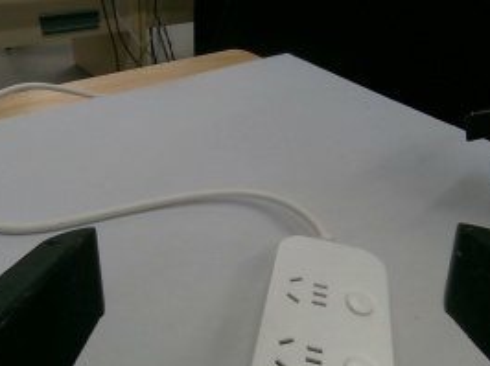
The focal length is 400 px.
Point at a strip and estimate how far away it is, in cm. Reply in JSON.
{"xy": [323, 346], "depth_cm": 19.7}
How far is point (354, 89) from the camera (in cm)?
53.3
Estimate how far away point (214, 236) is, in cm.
29.2
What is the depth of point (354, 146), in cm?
41.5
